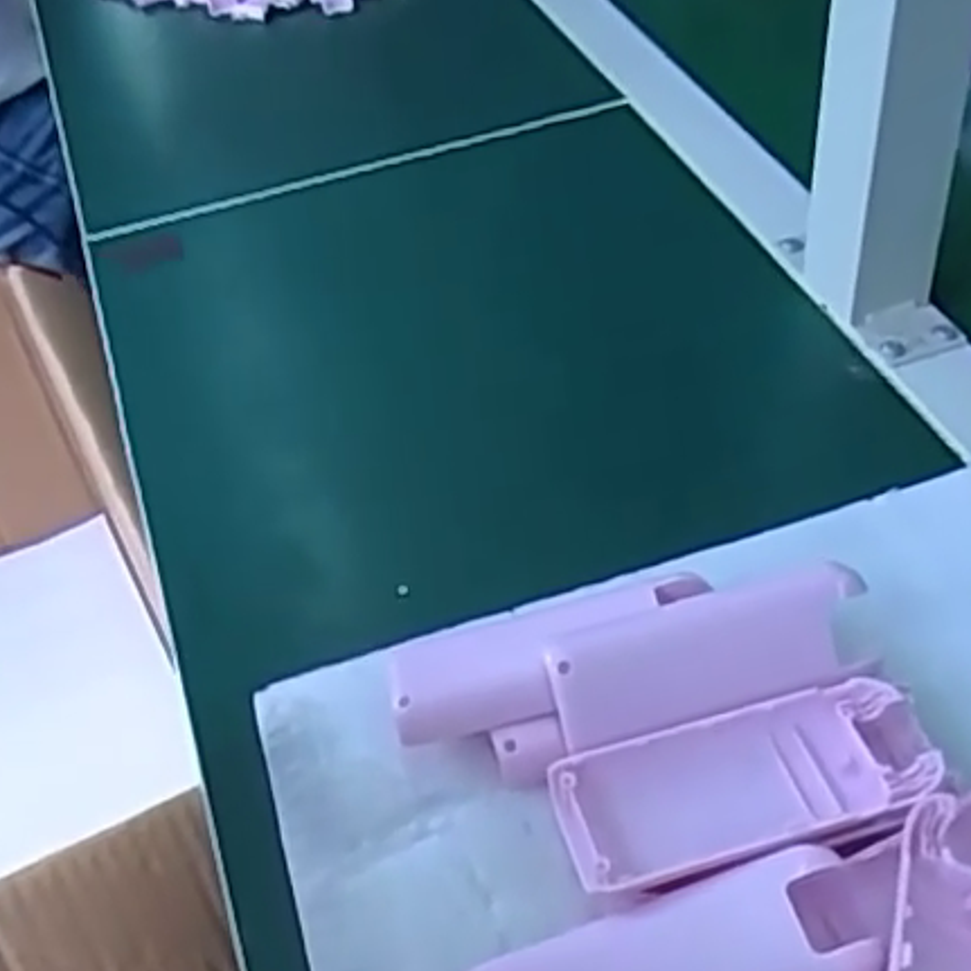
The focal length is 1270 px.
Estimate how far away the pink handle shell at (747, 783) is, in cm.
36.1
